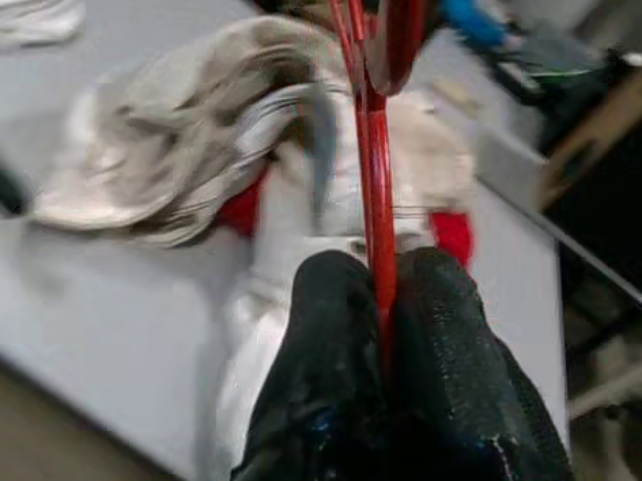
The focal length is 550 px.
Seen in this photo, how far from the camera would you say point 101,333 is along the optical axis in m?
0.385

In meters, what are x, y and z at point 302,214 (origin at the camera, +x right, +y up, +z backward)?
(-0.015, 0.022, -0.460)

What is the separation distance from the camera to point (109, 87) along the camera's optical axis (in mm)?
439

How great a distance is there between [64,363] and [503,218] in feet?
2.173

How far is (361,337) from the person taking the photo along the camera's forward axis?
0.222 feet

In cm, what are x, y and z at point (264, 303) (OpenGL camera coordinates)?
(-4.3, -4.9, -43.3)

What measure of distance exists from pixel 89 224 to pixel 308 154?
0.602ft

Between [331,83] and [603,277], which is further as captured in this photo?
[603,277]

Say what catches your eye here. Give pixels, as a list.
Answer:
- thin red hanger (373,114)

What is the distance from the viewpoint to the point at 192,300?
437 mm

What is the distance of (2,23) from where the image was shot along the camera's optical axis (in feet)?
1.740

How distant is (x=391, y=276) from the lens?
0.083 meters

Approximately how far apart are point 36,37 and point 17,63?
39 millimetres

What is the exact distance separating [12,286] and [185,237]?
12.8 cm

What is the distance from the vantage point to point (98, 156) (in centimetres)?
43.0

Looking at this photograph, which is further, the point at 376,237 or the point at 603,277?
the point at 603,277

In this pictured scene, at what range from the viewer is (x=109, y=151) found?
437 mm

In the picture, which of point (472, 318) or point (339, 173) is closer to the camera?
point (472, 318)
